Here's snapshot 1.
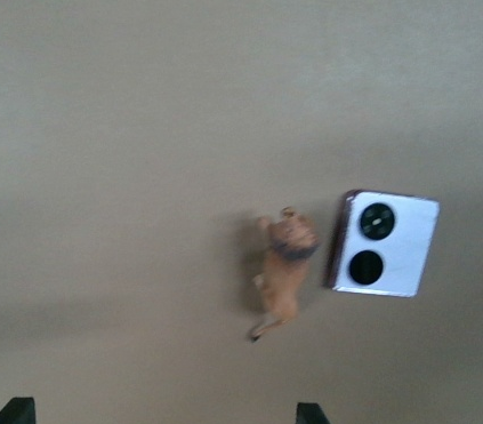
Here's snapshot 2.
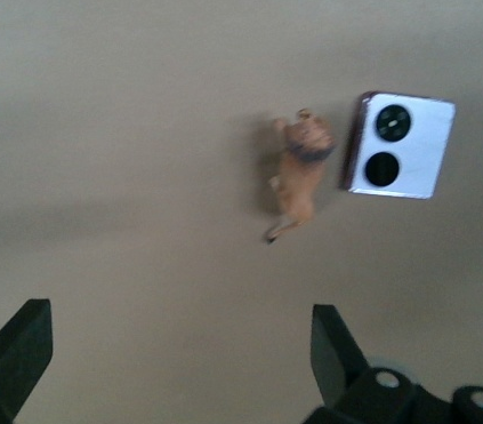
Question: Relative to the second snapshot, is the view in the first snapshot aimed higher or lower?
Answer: higher

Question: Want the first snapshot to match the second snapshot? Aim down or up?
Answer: down

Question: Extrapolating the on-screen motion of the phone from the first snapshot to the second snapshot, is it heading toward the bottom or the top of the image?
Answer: the top

